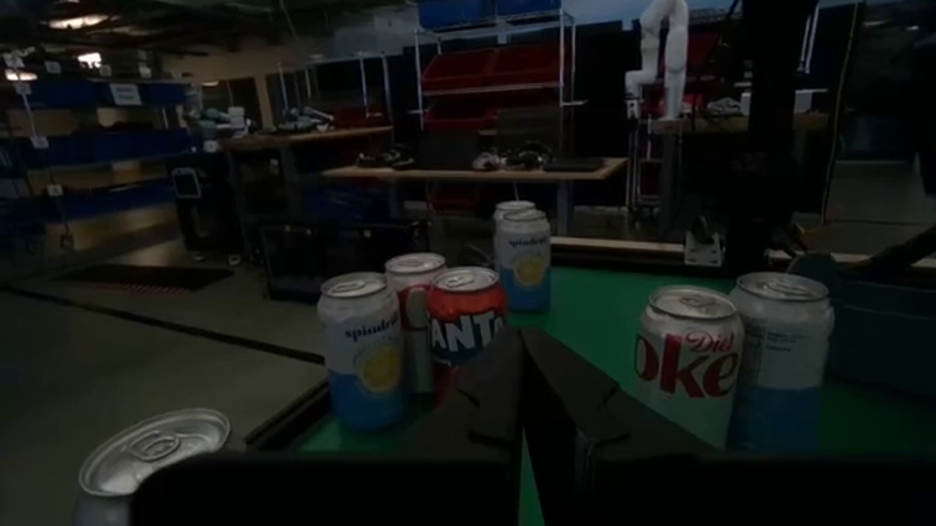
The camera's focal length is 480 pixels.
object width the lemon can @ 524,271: 2.4 inches
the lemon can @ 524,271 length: 4.9 inches
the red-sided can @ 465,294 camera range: 14.3 inches
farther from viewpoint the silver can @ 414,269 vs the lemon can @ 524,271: The lemon can
